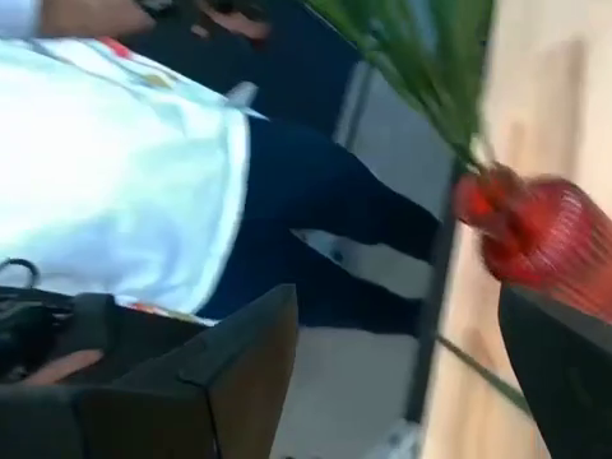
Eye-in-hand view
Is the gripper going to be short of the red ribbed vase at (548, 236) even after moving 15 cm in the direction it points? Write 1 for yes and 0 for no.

0

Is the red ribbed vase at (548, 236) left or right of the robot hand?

Right.

